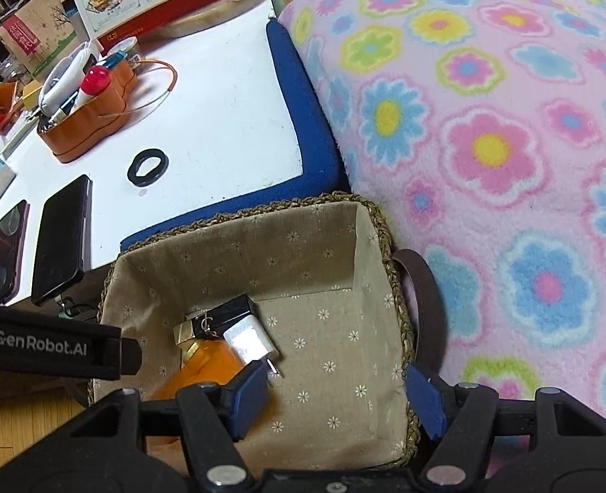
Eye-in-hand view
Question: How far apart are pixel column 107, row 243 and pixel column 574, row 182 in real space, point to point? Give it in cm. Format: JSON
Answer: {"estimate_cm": 38.6}

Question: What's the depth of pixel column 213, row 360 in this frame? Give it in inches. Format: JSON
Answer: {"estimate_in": 11.3}

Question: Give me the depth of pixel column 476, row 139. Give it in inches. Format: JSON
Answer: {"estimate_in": 7.7}

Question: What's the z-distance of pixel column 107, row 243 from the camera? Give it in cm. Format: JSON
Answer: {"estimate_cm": 34.2}

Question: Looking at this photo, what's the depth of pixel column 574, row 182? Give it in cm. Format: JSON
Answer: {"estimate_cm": 15.5}

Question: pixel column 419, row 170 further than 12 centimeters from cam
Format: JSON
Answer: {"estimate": true}

